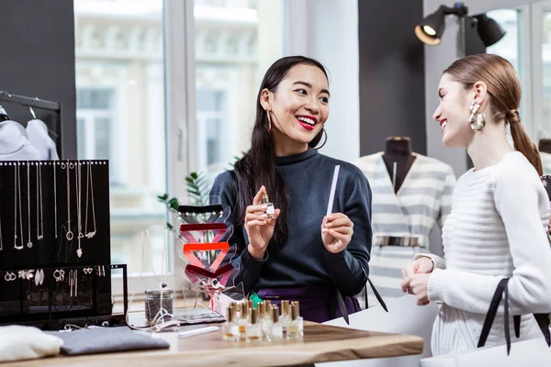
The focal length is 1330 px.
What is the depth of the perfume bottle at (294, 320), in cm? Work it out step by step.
Opposite edges: (295, 301), (294, 339)
True size ≈ 7.4 cm
Apparent size = √((295 - 294)² + (339 - 301)²) = 38 px
Depth = focal length · true size / apparent size = 1330 · 7.4 / 38 = 259.0 cm
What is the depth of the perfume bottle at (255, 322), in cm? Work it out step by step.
Opposite edges: (253, 308), (254, 341)
True size ≈ 6.4 cm
Apparent size = √((254 - 253)² + (341 - 308)²) = 33 px
Depth = focal length · true size / apparent size = 1330 · 6.4 / 33 = 257.9 cm
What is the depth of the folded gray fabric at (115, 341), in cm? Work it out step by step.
Opposite edges: (60, 348), (165, 340)
True size ≈ 19.9 cm
Apparent size = √((165 - 60)² + (348 - 340)²) = 105 px
Depth = focal length · true size / apparent size = 1330 · 19.9 / 105 = 252.1 cm
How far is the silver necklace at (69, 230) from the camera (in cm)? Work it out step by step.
Opposite edges: (69, 161), (69, 240)
True size ≈ 16.9 cm
Apparent size = 240 - 161 = 79 px
Depth = focal length · true size / apparent size = 1330 · 16.9 / 79 = 284.5 cm
